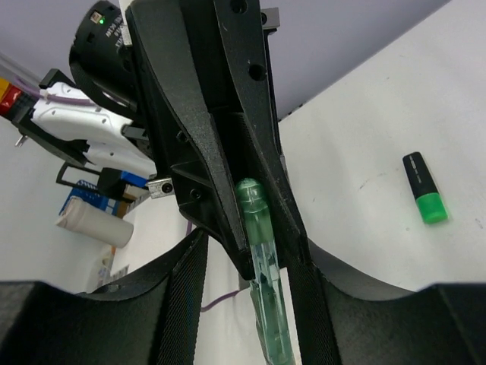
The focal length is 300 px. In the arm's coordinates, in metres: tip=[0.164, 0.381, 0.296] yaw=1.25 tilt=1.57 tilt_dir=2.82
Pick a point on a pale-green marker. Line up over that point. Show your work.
Pale-green marker: at (262, 251)
Spot straight below the gripper: (246, 223)
Offset right in the picture ≈ 0.022 m
Offset up in the picture ≈ -0.029 m
Picture right, in the arm's axes = (cos(yaw), sin(yaw)) = (cos(1.25), sin(1.25)) = (0.315, 0.949)
Picture up, in the arm's axes = (-sin(yaw), cos(yaw)) = (-0.949, 0.315)
Move = offset right × picture right + offset up × picture up = 0.022 × (0.315, 0.949) + (-0.029) × (-0.949, 0.315) = (0.034, 0.012) m
Target = tip + move = (0.164, 0.381) + (0.034, 0.012) = (0.198, 0.393) m
Distance to move = √(0.034² + 0.012²) = 0.036 m
Lined up to begin with (within 0.02 m)? 0.036 ≥ 0.02, so no
